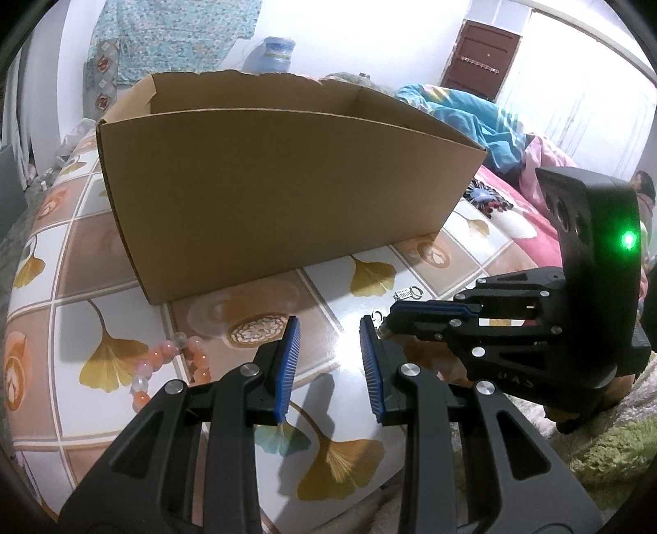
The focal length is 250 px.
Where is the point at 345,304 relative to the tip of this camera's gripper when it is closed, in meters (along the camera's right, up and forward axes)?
(0.011, 0.005, 0.042)

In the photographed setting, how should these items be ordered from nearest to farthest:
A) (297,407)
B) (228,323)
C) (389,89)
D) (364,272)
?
(297,407)
(228,323)
(364,272)
(389,89)

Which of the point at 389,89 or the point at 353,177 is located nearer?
the point at 353,177

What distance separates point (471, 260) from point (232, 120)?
271 mm

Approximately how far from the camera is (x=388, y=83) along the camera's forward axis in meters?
2.151

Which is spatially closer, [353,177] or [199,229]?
[199,229]

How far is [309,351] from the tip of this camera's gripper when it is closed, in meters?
0.024

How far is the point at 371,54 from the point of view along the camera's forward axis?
1821 millimetres

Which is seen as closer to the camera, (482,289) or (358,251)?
(482,289)

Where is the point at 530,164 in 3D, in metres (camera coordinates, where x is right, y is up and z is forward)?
(0.542, 0.263, 0.486)

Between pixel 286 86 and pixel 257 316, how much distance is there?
0.277 metres

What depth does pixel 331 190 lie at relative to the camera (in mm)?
139

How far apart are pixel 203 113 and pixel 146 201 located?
44 mm

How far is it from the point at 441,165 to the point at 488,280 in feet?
0.314

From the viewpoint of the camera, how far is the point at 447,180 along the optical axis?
0.198 m

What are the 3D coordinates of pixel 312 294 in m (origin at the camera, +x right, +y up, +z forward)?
(-0.012, -0.022, 0.171)

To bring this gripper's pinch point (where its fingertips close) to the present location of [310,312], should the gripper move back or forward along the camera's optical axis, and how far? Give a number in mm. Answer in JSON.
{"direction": "forward", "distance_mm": 30}

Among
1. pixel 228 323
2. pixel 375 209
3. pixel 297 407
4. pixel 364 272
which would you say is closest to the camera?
pixel 297 407

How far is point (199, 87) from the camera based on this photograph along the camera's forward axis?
20.0 centimetres

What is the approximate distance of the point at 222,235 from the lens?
4.79 inches

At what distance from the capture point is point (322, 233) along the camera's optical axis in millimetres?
166

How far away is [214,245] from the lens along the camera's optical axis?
0.405ft

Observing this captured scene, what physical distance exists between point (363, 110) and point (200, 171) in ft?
1.037

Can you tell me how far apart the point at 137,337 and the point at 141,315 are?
1.6cm

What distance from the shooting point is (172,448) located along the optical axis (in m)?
0.041

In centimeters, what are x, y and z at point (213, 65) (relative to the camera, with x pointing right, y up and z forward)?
(-92.1, 154.1, 137.0)

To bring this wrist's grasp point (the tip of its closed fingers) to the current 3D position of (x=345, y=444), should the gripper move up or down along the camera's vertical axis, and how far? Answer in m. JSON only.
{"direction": "down", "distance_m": 0.061}
